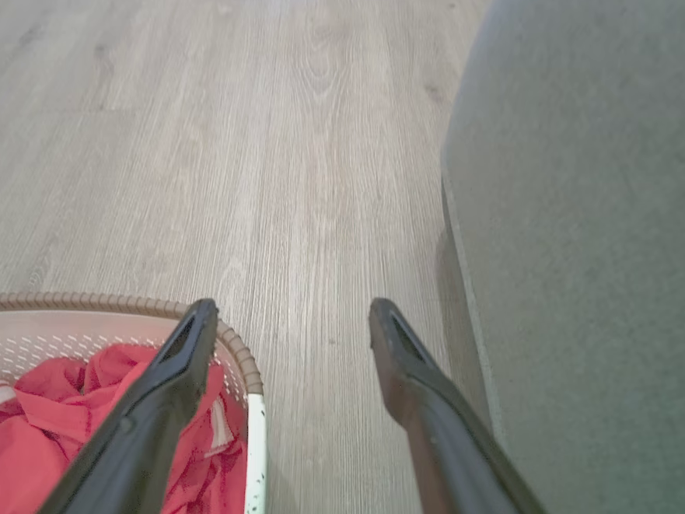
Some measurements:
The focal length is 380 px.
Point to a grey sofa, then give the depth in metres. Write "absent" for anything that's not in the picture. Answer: (x=631, y=201), 0.158 m
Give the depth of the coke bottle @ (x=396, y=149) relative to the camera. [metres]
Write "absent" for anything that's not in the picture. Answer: absent
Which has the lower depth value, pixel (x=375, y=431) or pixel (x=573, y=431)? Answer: pixel (x=573, y=431)
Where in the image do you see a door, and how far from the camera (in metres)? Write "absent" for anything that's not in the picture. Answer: absent
